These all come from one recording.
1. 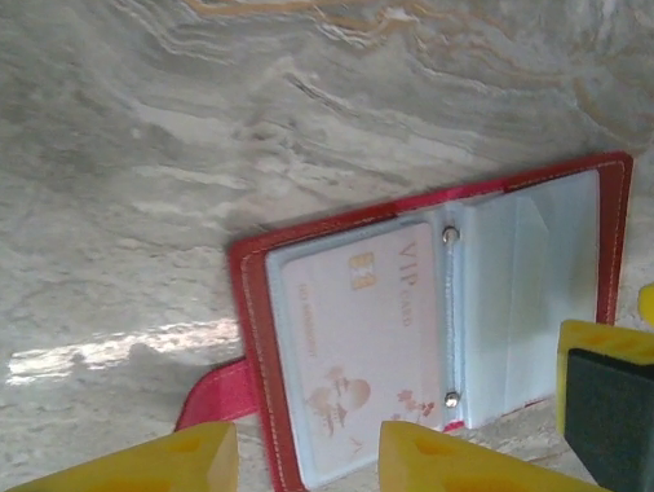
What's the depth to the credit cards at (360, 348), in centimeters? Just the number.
17.5
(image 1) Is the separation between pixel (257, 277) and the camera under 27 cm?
Yes
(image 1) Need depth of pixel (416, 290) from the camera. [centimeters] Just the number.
17.8
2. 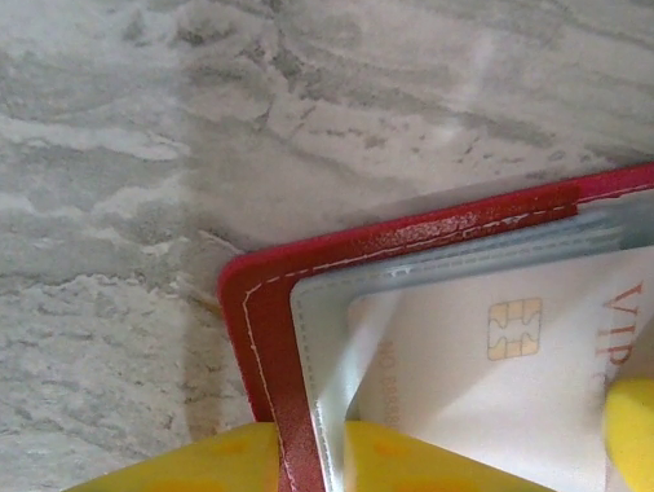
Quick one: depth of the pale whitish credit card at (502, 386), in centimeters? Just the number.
9.1
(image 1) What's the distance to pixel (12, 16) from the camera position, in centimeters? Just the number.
11.5
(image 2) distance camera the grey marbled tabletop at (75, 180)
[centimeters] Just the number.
6.6
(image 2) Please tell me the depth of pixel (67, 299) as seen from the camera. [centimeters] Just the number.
7.3
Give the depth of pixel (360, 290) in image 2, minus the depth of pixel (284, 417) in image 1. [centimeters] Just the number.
-9.5
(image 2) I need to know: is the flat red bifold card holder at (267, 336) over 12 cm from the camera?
No
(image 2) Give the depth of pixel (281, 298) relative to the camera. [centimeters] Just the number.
7.8
